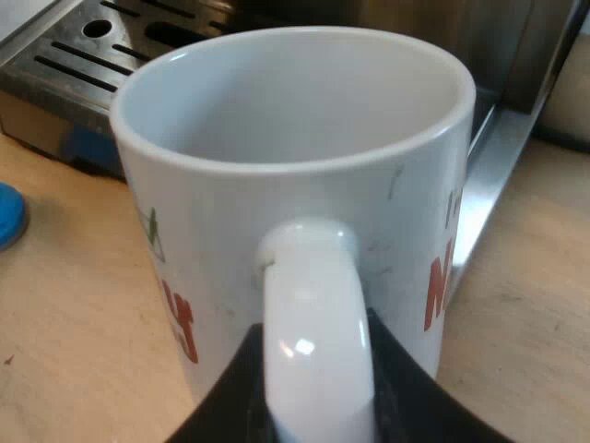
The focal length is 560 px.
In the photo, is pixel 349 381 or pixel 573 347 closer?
pixel 349 381

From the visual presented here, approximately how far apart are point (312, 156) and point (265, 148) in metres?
0.015

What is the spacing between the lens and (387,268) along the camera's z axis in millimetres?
125

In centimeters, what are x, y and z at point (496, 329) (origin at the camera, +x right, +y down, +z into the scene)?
(10.4, 5.3, 30.6)

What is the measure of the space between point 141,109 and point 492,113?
234 mm

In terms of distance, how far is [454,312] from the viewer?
0.312 meters

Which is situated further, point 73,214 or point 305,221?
point 73,214

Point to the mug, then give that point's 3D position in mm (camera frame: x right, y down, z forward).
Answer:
(296,138), at (-2, -29, 175)

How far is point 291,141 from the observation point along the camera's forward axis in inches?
6.89

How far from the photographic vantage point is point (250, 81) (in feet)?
0.539

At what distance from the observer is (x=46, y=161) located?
0.381 meters

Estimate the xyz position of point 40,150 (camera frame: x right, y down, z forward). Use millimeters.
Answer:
(-179, -55, 387)

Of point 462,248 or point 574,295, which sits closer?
point 462,248

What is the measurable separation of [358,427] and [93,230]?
0.989 feet

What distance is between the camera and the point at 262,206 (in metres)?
0.104

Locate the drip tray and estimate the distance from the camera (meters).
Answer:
(93, 55), 0.353 meters

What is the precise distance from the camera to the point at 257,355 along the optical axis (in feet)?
0.282

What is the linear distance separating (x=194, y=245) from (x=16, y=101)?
28.6cm

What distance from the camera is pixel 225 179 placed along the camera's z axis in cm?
10.1
